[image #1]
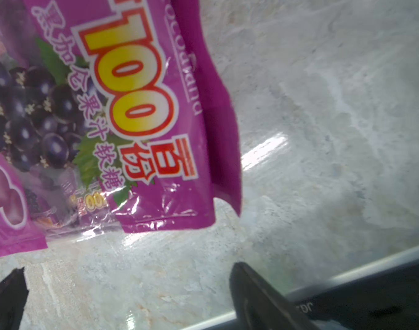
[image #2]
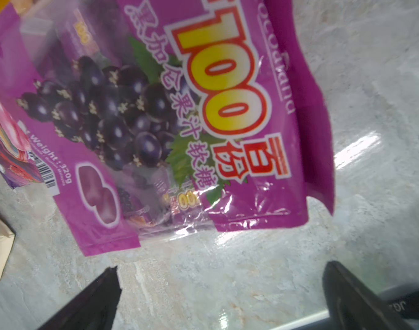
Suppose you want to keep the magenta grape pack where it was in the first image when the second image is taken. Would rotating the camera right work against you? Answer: no
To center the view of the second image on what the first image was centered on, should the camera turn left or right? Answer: right
